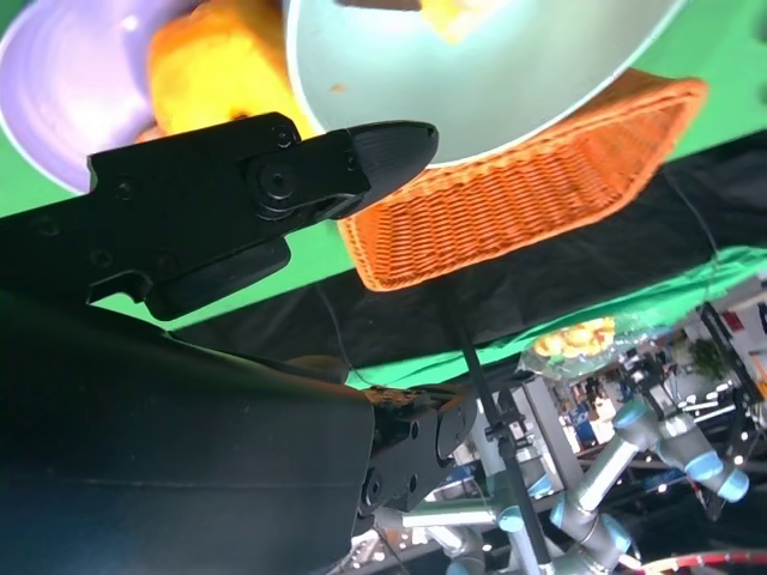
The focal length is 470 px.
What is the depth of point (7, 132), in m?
0.255
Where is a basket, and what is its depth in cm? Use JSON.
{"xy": [459, 216], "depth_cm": 48.9}
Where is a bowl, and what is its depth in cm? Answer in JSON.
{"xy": [363, 65], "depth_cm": 28.7}
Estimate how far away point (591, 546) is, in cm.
152.2
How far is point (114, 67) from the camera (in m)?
0.261
